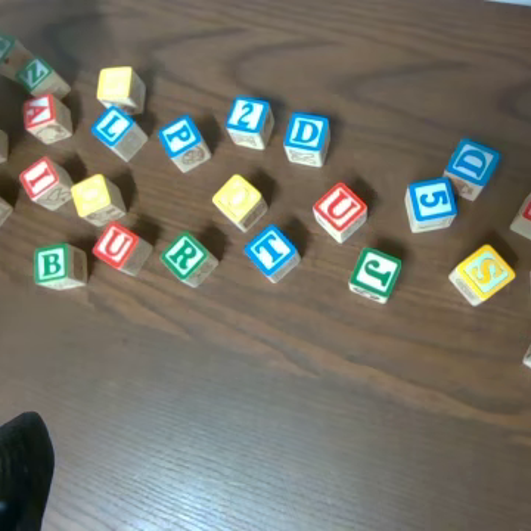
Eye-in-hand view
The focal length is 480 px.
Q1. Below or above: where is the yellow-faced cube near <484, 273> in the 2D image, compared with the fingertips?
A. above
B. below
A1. A.

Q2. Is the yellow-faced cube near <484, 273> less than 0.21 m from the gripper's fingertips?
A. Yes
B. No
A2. B.

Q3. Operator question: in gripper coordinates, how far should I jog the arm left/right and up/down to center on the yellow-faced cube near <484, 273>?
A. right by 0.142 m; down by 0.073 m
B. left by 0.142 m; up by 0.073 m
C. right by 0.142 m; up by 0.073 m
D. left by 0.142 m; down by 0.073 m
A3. A.

